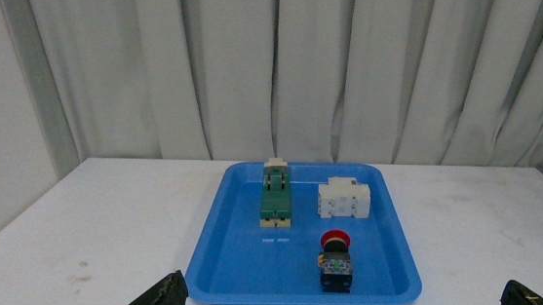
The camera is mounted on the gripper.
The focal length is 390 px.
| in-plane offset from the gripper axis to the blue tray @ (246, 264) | left: 8 cm and down: 25 cm |
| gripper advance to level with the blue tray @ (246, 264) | 31 cm |
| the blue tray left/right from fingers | left: 8 cm |
